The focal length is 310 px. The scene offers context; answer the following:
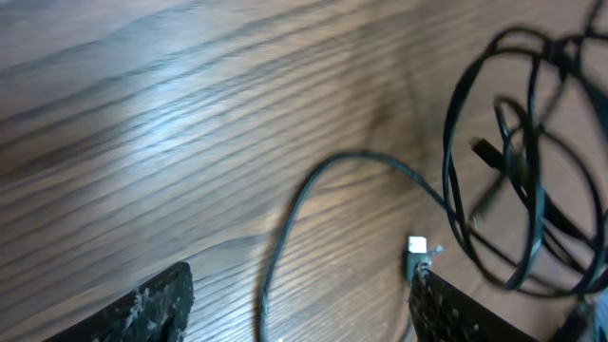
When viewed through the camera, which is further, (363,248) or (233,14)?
(363,248)

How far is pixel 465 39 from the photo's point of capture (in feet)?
0.840

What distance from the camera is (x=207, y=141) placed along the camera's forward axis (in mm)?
155

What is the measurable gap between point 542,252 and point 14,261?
510 millimetres

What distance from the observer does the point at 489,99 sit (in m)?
0.287

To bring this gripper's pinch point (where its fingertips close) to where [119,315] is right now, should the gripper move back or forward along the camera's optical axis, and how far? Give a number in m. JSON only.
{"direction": "back", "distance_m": 0.034}

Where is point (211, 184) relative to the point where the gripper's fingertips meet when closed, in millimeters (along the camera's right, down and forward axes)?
(-47, -27, 63)

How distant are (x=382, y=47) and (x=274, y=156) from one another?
0.108 m

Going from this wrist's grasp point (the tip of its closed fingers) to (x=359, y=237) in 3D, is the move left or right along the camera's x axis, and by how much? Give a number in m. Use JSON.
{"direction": "right", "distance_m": 0.040}

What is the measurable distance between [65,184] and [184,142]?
51 millimetres

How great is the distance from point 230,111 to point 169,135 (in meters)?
0.032

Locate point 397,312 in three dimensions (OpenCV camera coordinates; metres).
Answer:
(0.076, 0.116, 0.253)

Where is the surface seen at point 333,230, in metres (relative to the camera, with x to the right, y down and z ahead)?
(0.019, 0.039, 0.206)

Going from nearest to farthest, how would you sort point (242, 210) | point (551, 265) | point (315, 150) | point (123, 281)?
point (123, 281), point (242, 210), point (315, 150), point (551, 265)

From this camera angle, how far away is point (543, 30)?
0.326 metres

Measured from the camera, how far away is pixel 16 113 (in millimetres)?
116

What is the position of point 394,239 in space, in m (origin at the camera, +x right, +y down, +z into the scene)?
(0.070, 0.053, 0.240)

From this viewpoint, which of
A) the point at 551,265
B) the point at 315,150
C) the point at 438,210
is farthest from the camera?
the point at 551,265

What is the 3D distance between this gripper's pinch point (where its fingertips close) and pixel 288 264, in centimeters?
9.8

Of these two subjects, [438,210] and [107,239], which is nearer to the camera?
[107,239]

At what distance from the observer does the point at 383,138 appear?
22.0cm

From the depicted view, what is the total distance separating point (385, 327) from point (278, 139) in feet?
0.588

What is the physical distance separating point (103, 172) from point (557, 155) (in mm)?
476

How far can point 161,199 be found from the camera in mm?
147

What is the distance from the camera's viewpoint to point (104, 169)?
0.133 m

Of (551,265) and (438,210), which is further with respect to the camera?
(551,265)

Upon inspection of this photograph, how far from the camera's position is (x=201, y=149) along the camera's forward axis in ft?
0.506
